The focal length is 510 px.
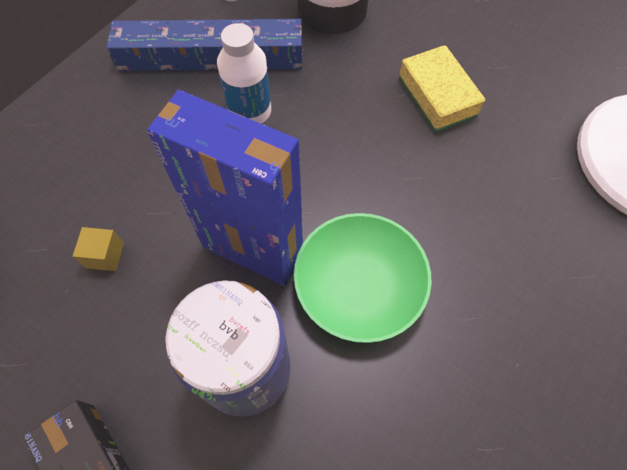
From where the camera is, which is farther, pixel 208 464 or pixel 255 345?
pixel 208 464

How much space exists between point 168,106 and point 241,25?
0.19 meters

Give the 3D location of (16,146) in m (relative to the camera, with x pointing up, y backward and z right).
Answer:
(0.096, -0.553, -0.322)

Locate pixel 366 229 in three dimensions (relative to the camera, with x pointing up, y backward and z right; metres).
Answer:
(0.005, -0.493, 0.051)

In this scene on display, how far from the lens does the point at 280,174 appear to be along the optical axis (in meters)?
0.32

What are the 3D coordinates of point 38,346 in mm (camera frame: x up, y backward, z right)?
(-101, -461, -249)

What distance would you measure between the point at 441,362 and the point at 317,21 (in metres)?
0.42

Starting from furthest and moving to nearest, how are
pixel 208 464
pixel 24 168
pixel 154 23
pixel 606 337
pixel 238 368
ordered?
pixel 154 23 → pixel 24 168 → pixel 606 337 → pixel 208 464 → pixel 238 368

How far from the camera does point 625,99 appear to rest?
56.0cm

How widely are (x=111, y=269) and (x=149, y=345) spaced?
0.09m

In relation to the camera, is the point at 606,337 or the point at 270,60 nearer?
the point at 606,337

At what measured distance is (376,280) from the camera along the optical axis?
19.09 inches

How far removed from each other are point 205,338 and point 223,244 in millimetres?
142

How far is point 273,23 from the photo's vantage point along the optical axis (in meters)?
0.58

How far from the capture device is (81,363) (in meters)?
0.46

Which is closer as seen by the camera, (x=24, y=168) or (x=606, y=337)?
(x=606, y=337)

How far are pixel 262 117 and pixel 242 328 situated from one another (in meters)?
0.29

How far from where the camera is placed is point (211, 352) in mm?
332

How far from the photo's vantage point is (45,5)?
191.5 cm

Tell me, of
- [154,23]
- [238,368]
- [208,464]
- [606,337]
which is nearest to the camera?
[238,368]

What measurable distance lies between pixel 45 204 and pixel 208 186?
257 millimetres

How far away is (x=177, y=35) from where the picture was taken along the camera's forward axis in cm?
57.3

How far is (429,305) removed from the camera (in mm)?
479
